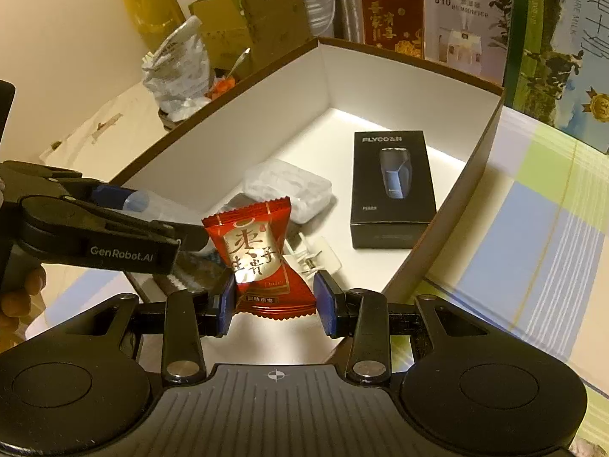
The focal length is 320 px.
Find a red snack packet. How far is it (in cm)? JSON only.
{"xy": [262, 251], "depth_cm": 13.9}
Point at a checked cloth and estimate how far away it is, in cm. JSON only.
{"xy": [539, 246], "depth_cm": 23.8}
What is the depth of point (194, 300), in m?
0.093
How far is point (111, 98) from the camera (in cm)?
139.0
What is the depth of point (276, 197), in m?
0.325
